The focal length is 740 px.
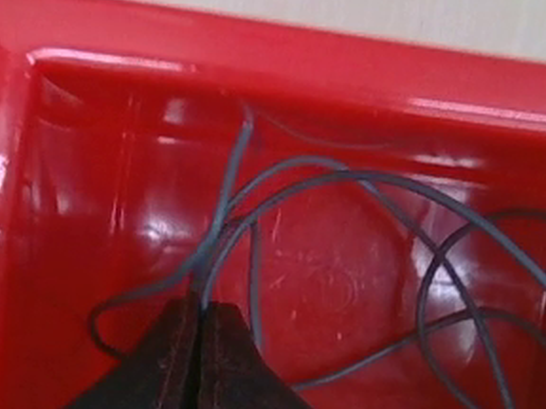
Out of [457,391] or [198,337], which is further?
[457,391]

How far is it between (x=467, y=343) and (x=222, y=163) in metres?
0.067

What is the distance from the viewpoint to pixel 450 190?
165mm

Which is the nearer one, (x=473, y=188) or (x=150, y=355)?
(x=150, y=355)

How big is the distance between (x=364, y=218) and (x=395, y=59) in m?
0.061

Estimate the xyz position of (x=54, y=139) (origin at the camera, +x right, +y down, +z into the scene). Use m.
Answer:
(-0.047, -0.014, 0.157)

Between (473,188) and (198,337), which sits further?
(473,188)

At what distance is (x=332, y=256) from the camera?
164 millimetres

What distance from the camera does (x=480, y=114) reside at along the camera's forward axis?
0.356 ft

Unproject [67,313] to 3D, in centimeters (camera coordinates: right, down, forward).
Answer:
(-4.5, 2.4, 16.0)

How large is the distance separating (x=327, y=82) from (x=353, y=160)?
5.7 cm

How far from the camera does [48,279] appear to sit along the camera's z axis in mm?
159

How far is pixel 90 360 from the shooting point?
16.2 cm

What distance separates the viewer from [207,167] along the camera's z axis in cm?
16.2

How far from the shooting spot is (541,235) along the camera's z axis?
16.6 cm

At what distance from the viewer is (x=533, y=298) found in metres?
0.167

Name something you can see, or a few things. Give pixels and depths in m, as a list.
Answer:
- red bin (380, 72): 0.107 m
